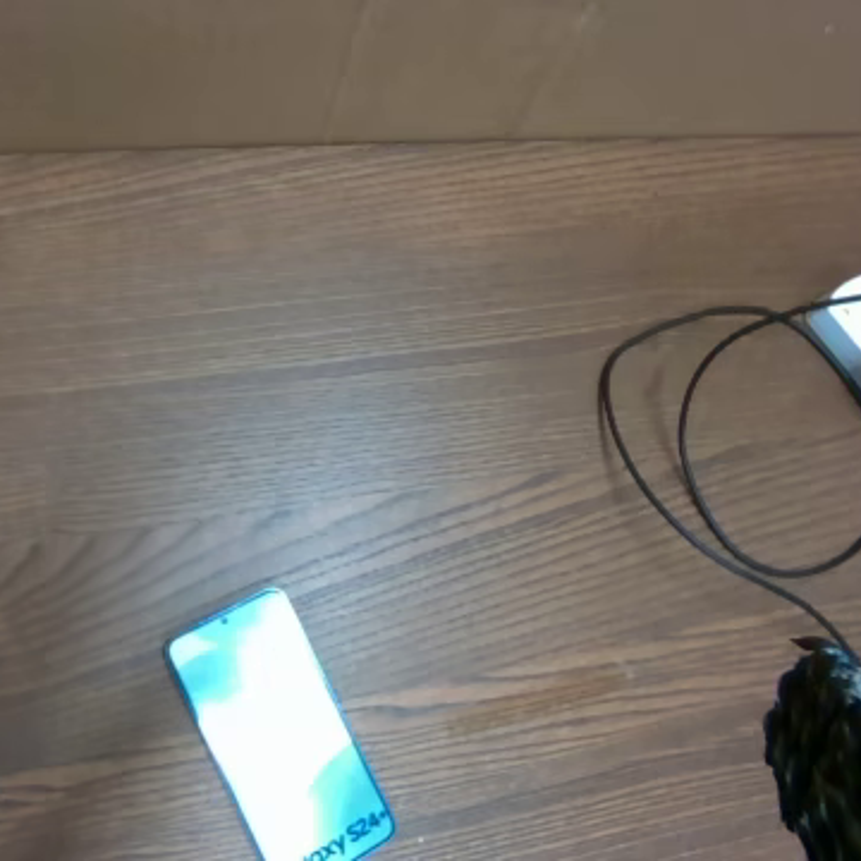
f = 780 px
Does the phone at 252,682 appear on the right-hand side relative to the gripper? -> no
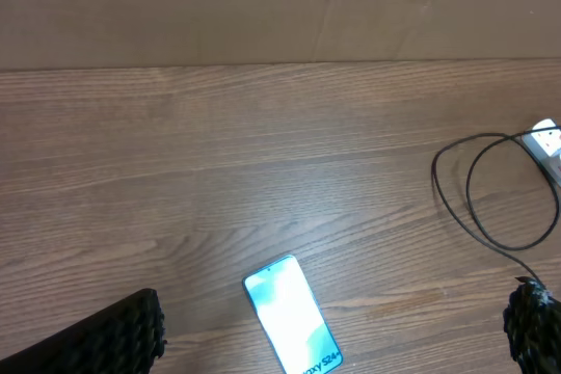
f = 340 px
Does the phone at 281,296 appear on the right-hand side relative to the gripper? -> no
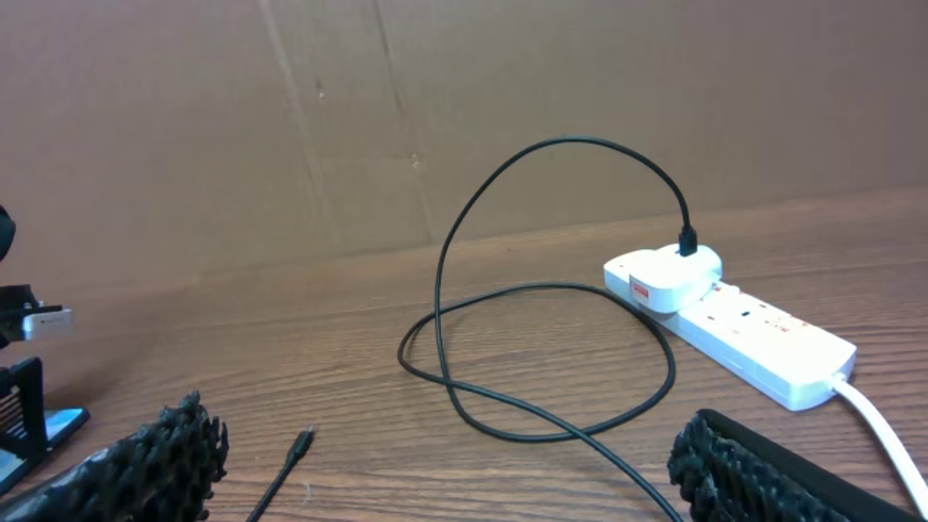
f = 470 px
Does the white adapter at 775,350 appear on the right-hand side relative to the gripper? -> yes
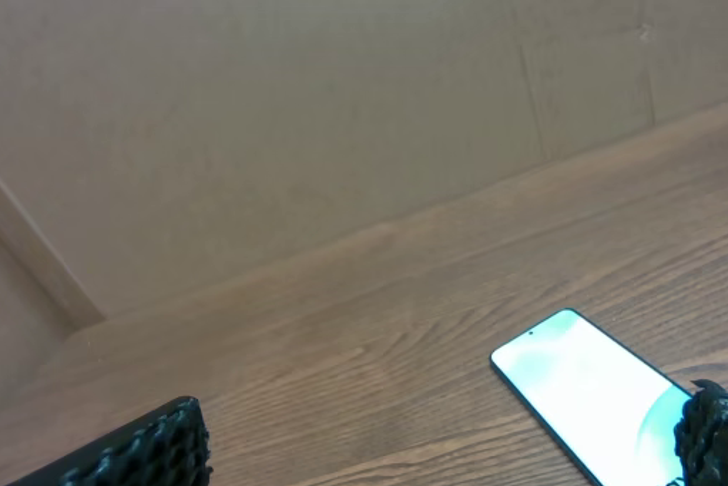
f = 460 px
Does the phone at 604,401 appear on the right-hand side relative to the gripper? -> yes
